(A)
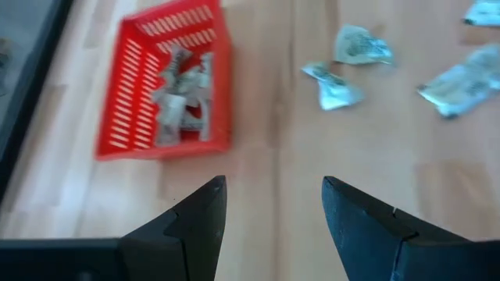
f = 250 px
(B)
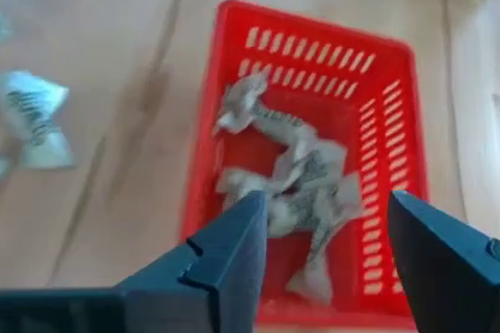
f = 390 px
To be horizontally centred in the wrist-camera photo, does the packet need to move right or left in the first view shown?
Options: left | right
left
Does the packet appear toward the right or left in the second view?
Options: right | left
left
